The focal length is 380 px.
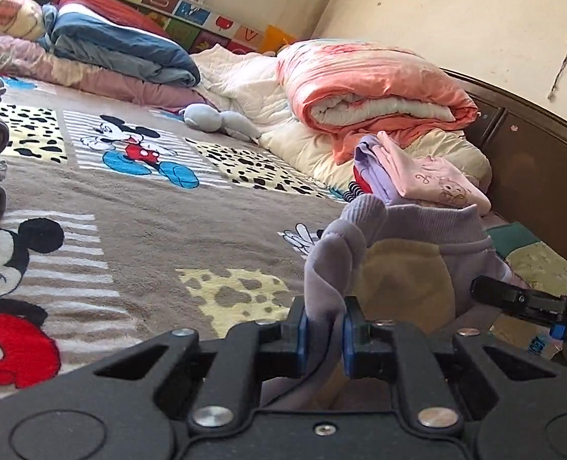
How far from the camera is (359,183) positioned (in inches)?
28.37

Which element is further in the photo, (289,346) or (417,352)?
(289,346)

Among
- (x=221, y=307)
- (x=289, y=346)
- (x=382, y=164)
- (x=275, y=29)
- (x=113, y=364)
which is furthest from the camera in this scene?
(x=275, y=29)

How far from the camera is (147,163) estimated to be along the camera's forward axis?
660mm

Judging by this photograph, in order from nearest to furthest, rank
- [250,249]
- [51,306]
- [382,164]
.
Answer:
[51,306] < [250,249] < [382,164]

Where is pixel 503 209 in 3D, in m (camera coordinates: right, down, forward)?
(0.711, -0.065, 1.091)

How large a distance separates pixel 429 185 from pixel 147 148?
541 millimetres

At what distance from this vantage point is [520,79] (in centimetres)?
116.1

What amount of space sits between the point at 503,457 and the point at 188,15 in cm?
179.5

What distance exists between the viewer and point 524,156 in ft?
3.551

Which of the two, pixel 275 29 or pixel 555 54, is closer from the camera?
pixel 555 54

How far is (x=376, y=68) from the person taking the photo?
1023mm

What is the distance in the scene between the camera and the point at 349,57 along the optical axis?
1.062 m

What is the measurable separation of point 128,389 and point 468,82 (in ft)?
5.076

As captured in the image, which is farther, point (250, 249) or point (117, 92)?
point (117, 92)

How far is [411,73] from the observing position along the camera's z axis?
40.83 inches

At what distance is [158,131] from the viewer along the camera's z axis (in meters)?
0.878

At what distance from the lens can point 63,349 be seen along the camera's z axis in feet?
0.800

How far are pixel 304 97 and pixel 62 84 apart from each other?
709mm

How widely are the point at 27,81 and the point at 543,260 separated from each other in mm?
1480

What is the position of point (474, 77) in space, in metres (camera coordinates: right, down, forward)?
(0.757, -0.617, 1.299)

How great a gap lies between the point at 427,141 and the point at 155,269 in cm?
90.4

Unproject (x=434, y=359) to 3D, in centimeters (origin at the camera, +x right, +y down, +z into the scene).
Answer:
(3.3, 3.0, 7.8)
